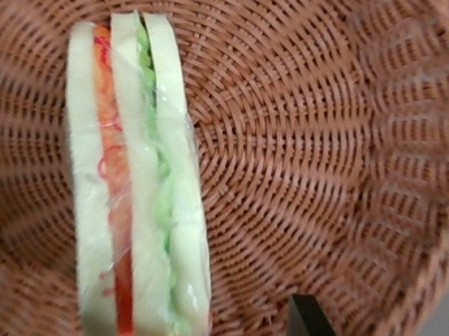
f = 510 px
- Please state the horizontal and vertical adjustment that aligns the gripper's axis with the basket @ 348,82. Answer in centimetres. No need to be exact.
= right: 10 and up: 7
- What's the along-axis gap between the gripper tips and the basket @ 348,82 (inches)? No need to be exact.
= 4
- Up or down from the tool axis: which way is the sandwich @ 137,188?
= up
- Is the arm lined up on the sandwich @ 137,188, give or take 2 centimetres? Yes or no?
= no
